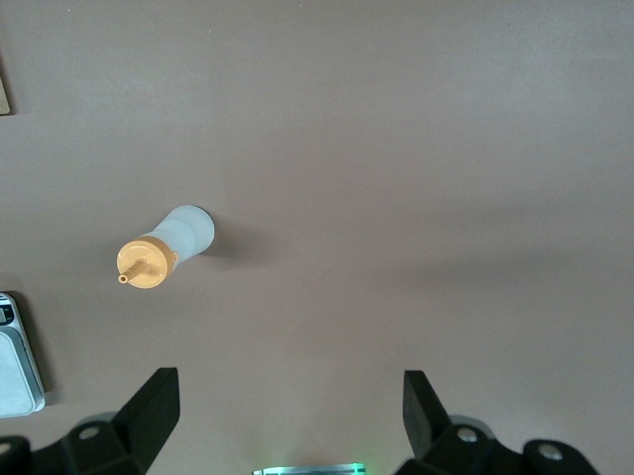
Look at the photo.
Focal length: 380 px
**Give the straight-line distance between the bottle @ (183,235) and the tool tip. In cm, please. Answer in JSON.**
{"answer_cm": 32.9}

